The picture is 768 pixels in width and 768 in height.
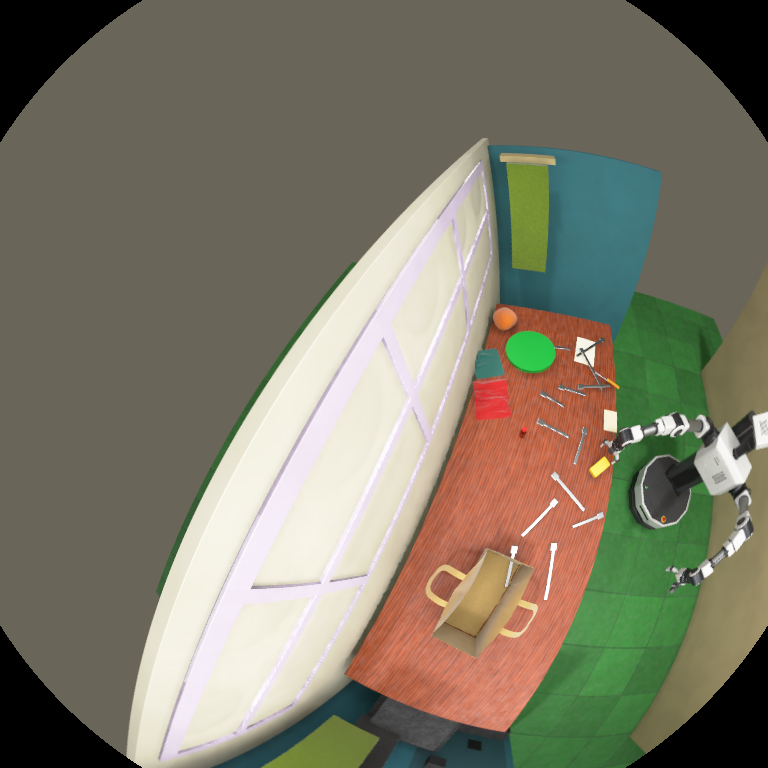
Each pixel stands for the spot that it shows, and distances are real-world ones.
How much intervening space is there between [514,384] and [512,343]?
29.7 cm

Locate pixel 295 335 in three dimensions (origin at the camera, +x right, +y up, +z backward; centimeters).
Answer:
(-125.1, 68.6, -368.9)

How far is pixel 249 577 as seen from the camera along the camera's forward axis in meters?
0.336

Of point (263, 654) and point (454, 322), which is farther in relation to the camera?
point (454, 322)

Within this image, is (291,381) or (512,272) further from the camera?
(512,272)

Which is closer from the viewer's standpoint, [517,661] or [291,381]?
[291,381]

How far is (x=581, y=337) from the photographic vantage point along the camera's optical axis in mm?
1491

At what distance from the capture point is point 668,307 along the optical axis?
207.1 centimetres

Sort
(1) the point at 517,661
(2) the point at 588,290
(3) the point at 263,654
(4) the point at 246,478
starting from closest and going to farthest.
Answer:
(4) the point at 246,478 < (3) the point at 263,654 < (1) the point at 517,661 < (2) the point at 588,290

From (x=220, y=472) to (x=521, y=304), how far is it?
261.9 cm

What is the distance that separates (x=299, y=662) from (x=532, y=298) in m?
2.844

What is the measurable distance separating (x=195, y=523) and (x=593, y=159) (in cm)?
235.2

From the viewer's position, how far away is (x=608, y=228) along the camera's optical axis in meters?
1.255

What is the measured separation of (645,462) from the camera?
1475 millimetres

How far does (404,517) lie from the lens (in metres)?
1.039

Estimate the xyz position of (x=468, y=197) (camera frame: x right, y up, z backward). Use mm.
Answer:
(377, 833, -984)

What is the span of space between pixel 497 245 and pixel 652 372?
207.4 cm

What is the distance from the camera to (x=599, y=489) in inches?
39.25

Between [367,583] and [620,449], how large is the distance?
1.237 m

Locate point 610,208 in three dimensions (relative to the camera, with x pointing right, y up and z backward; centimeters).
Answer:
(154.9, 120.0, -113.0)

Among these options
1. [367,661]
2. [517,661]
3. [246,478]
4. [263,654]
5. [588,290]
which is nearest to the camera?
[246,478]

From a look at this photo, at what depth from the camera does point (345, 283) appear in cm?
48.0

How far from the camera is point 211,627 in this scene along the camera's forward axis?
0.841 ft
